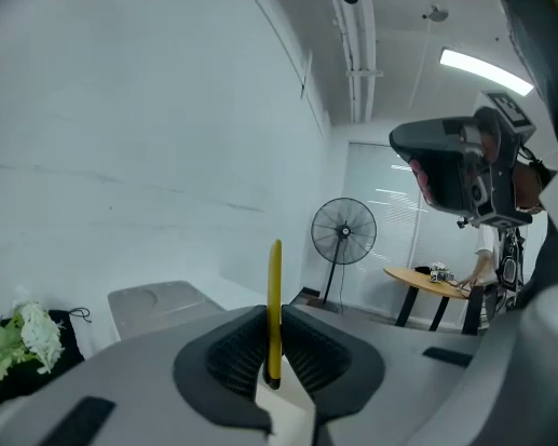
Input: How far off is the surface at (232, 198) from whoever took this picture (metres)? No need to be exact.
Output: 0.68 metres
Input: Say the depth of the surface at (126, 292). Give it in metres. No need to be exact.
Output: 0.25 metres
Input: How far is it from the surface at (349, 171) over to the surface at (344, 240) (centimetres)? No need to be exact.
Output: 104 centimetres
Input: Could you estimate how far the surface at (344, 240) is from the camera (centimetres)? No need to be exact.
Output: 192 centimetres
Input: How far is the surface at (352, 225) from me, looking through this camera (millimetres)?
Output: 1895 millimetres
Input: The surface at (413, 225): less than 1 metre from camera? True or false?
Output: false
